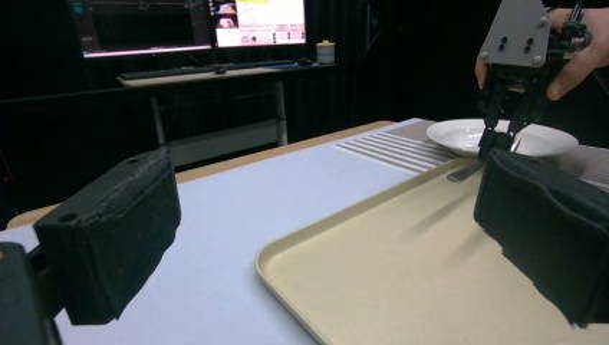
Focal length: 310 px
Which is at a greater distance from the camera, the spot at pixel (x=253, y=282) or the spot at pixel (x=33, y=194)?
the spot at pixel (x=33, y=194)

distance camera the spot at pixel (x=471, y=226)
approx. 12.9 inches

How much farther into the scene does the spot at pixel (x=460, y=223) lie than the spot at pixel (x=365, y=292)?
approx. 3.3 inches

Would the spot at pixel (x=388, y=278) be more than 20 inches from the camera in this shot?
no

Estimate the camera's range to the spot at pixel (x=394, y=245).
approx. 12.0 inches

